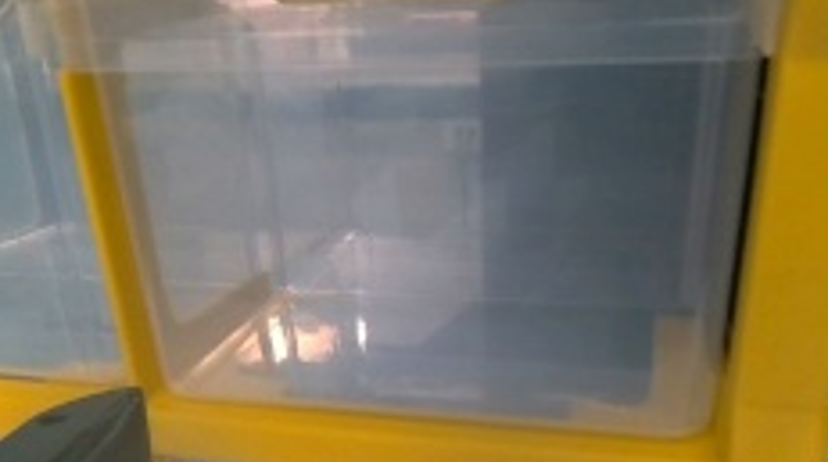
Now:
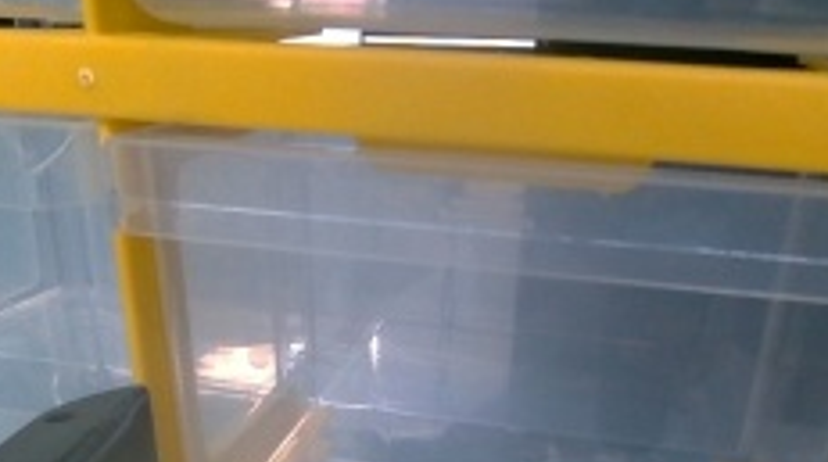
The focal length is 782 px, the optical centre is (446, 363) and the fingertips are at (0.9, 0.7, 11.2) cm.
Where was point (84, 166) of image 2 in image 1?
[27, 21]
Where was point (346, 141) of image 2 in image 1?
out of view
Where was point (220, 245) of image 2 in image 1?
[157, 75]
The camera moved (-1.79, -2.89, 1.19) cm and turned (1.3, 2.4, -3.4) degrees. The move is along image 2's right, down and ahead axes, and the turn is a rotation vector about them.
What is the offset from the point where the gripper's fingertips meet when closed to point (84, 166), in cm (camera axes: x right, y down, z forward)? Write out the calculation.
Match in image 1: (27, 21)
Lens distortion: small
Corrected for the turn = (27, 21) rotated by (-1.3, -2.4, 3.4) degrees = (9, 9)
Shift in y = 9 - 166 = -157 px
Pixels from centre = 9 - 363 = -354 px
Depth = (focal length × move down - pixels from centre × move ahead) / shift = (782 × (-2.89) - (-354) × 1.19) / (-157) = (-2259.98 - (-421.26)) / (-157) = -1838.72 / (-157) = 11.7 cm
Right of the camera = (x - centre x) × depth / focal length = (84 - 446) × 11.7 / 782 = -5.4 cm
Down from the camera = (y - centre y) × depth / focal length = (166 - 363) × 11.7 / 782 = -2.9 cm
Offset = (right, down, depth) - fingertips = (-5.4, -2.9, 11.7) - (0.9, 0.7, 11.2) = (-6.3, -3.6, 0.5) cm
Is that point where the fingertips would close? no
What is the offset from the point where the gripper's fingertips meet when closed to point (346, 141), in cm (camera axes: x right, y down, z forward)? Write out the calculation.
Match in image 1: out of view, so can't triangulate
Depth ≈ 11.2 cm
Right of the camera = (x - centre x) × depth / focal length = (346 - 446) × 11.2 / 782 = -1.4 cm
Down from the camera = (y - centre y) × depth / focal length = (141 - 363) × 11.2 / 782 = -3.2 cm
Offset = (right, down, depth) - fingertips = (-1.4, -3.2, 11.2) - (0.9, 0.7, 11.2) = (-2.3, -3.9, 0.0) cm
Is that point where the fingertips would close? no
